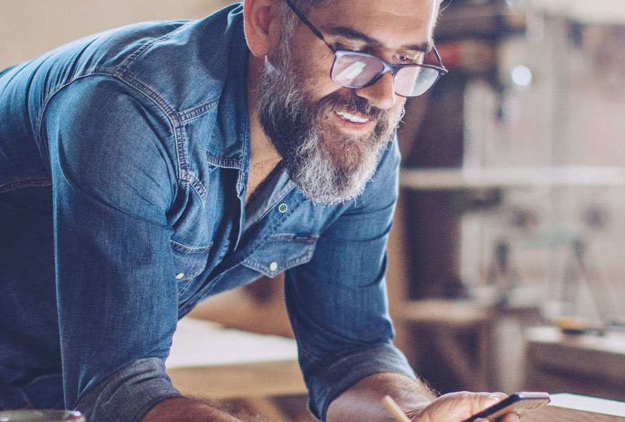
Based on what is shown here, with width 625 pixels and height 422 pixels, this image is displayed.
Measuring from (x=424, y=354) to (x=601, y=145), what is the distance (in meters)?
2.04

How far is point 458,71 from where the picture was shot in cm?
575

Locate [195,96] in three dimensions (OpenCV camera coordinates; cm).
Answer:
(-15, -14, 151)

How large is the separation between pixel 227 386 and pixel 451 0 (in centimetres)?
408

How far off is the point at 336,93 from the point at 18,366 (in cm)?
66

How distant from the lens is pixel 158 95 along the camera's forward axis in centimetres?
145

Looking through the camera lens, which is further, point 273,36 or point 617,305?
point 617,305

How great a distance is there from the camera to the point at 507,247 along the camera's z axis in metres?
6.13

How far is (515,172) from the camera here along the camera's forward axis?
6644 millimetres

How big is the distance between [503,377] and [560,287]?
63.7 inches

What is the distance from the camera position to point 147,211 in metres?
1.37

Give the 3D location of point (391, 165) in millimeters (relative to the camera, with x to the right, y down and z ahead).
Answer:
(121, -69, 1819)

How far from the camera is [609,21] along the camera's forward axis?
7262mm

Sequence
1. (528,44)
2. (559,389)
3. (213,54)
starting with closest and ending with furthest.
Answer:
(213,54), (559,389), (528,44)

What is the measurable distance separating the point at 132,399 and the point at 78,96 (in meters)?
0.39

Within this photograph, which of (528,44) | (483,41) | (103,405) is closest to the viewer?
(103,405)

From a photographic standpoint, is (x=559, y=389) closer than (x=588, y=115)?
Yes

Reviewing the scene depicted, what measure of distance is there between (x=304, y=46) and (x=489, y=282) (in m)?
5.22

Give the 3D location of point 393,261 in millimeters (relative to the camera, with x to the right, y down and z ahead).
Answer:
(420, 262, 6095)

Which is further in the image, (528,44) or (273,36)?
(528,44)

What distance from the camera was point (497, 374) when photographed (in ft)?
18.8

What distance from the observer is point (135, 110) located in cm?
141

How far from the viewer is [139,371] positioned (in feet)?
4.38
